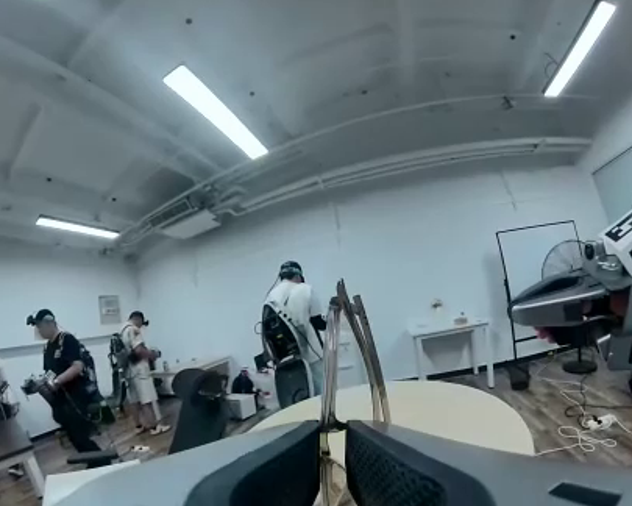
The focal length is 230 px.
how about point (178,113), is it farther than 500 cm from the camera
Nope.

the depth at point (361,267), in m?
Approximately 3.039 m.

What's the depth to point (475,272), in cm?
Approximately 261.0 cm.

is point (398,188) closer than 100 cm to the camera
Nope.

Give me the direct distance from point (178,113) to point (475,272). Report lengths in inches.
Approximately 152.8 in.

